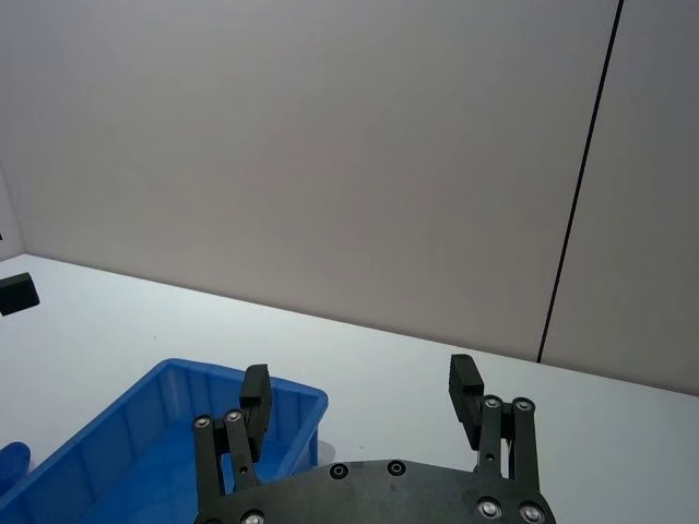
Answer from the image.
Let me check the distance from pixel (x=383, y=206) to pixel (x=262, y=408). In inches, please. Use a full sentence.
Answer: Measured point to point, pixel (x=383, y=206) and pixel (x=262, y=408) are 17.7 in apart.
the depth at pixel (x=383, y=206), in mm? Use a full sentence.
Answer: Along the camera's viewing axis, pixel (x=383, y=206) is 576 mm out.
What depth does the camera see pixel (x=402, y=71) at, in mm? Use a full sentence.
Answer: The depth of pixel (x=402, y=71) is 506 mm.
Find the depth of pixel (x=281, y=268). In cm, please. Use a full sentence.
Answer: Relative to the camera, pixel (x=281, y=268) sits at a depth of 67.3 cm.
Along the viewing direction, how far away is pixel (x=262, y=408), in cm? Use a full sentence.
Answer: The depth of pixel (x=262, y=408) is 15.1 cm.
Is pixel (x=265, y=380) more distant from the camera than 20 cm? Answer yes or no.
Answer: no
